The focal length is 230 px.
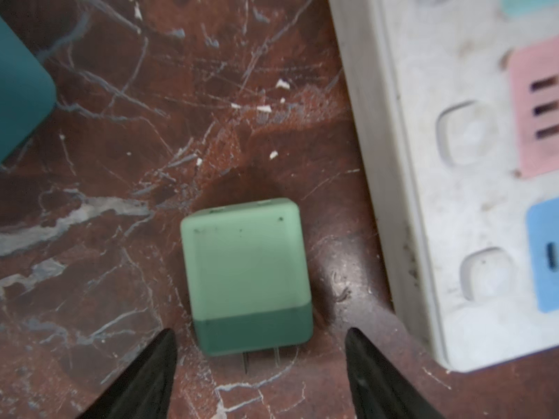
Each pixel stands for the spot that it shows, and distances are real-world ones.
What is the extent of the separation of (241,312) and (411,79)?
8.5 cm

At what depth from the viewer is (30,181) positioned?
0.294 feet

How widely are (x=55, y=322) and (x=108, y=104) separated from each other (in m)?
0.094

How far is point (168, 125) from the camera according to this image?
3.62 inches

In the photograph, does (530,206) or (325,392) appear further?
(325,392)

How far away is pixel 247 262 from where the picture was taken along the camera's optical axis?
8.0 cm

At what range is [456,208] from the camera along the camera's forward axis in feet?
0.246

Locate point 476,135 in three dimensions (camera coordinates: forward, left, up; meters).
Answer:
(0.071, -0.055, 0.020)

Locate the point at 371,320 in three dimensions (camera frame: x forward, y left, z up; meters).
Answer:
(0.112, -0.042, -0.047)

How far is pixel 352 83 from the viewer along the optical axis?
8.6 cm

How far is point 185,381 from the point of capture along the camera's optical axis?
4.27 inches

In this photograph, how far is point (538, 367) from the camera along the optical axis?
12.3cm

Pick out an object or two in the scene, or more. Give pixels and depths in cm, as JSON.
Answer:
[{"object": "white power strip", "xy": [435, 182], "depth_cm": 7.3}, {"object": "mint-green plug", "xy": [242, 268], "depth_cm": 8.0}]

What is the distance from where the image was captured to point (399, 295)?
98 millimetres

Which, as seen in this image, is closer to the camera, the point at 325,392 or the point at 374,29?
the point at 374,29

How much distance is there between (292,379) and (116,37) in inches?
6.15

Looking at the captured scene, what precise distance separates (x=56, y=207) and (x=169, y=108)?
0.062m

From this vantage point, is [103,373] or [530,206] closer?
[530,206]
